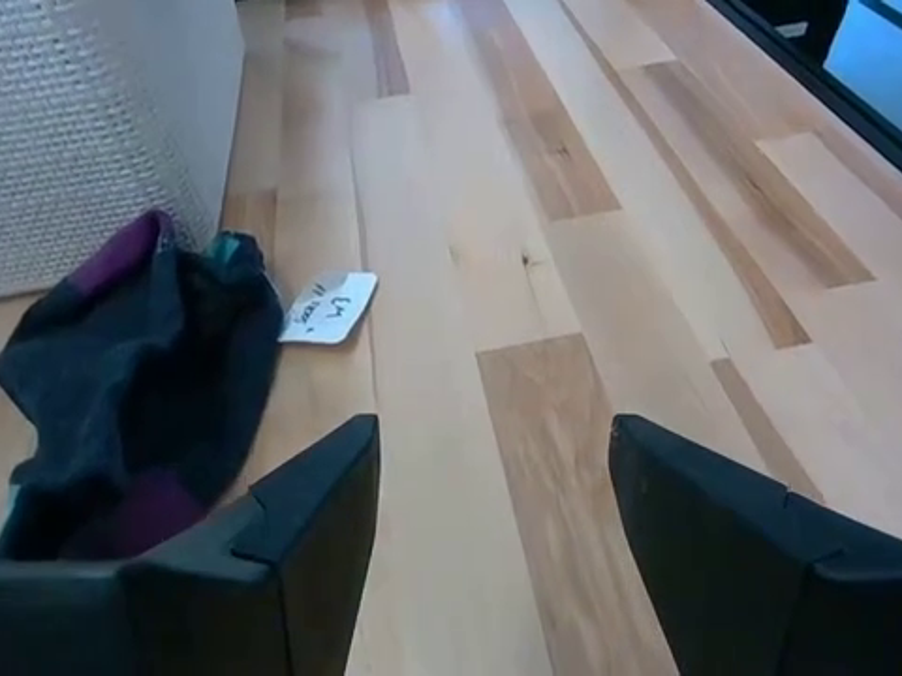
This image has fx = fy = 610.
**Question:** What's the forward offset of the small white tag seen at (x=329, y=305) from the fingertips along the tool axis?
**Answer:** 6.7 inches

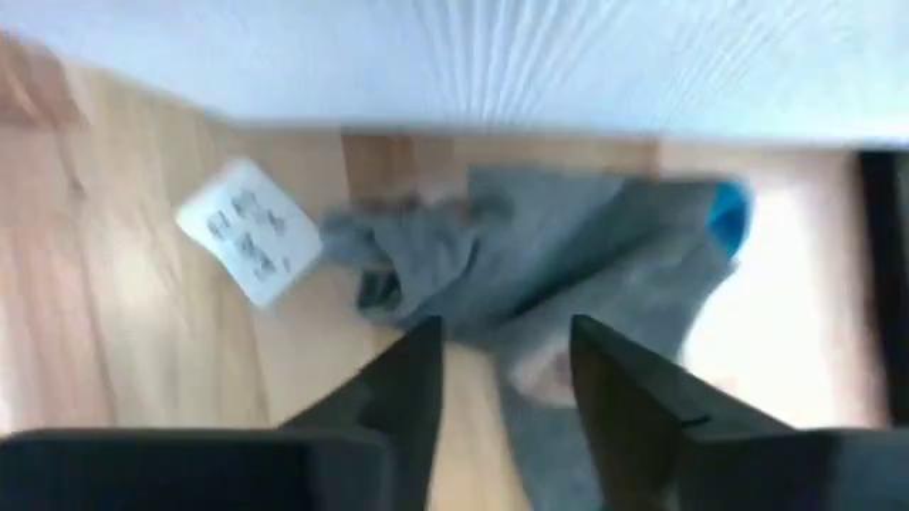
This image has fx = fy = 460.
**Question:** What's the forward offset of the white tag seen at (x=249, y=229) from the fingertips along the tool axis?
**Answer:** 2.7 inches

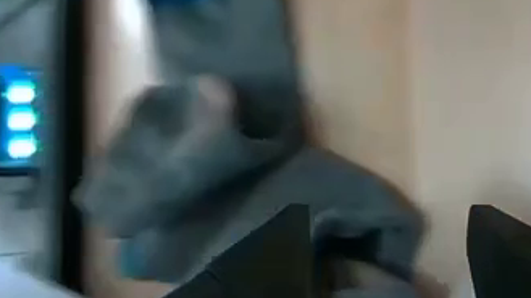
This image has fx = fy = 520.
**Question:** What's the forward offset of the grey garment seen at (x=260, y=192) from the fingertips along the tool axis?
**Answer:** 2.6 inches

